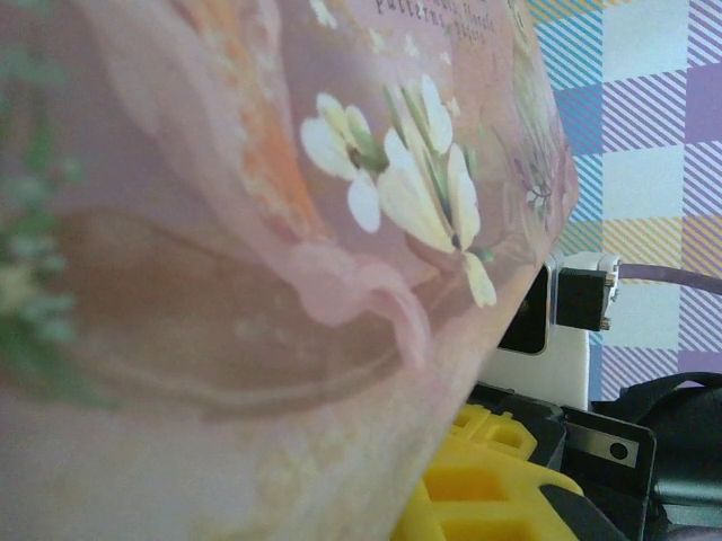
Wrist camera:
### What is the Euclidean distance between the point at (194,233) and the pink illustrated tin at pixel (281,224)?
[a] 0.4 inches [b] 0.9 inches
[a]

### Can you tell me which is farther away, the point at (527,188) or the pink illustrated tin at pixel (281,224)?
[a] the pink illustrated tin at pixel (281,224) [b] the point at (527,188)
[b]

### how much further is the point at (537,458) than the point at (319,451) from the cam
[a] 1.7 inches [b] 0.4 inches [c] 3.5 inches [d] 0.8 inches
[c]

